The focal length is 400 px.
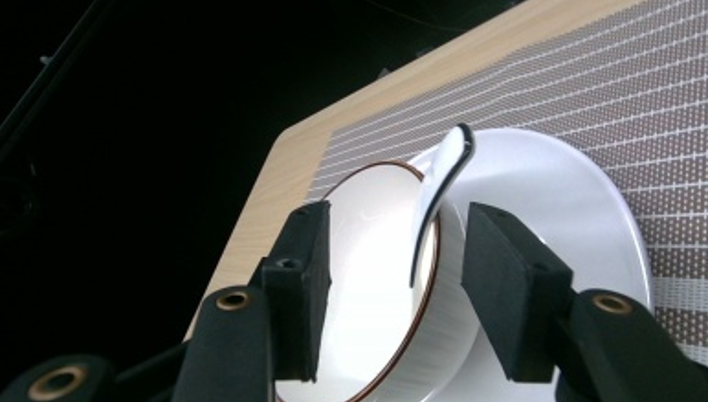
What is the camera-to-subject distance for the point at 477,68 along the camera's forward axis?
29.1cm

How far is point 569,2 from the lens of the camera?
249 mm

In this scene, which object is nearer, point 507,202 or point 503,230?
point 503,230

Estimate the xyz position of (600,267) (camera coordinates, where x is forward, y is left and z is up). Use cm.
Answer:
(15.4, -9.6, -2.6)

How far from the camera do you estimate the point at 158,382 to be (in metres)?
0.066

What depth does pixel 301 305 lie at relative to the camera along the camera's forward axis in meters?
0.074

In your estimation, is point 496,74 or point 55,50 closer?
point 496,74

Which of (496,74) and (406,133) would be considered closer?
(496,74)

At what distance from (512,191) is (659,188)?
6.3 cm

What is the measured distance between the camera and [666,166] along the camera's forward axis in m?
0.159

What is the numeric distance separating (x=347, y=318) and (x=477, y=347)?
0.227ft

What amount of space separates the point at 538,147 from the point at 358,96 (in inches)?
10.80

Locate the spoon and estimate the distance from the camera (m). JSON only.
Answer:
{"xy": [435, 199], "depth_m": 0.137}

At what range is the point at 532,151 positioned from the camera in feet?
0.648

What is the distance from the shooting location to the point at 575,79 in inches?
8.56

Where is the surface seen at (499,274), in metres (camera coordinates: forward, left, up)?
(0.081, -0.030, -0.015)

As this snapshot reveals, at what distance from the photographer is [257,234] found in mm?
478

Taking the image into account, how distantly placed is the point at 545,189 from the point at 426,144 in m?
0.118
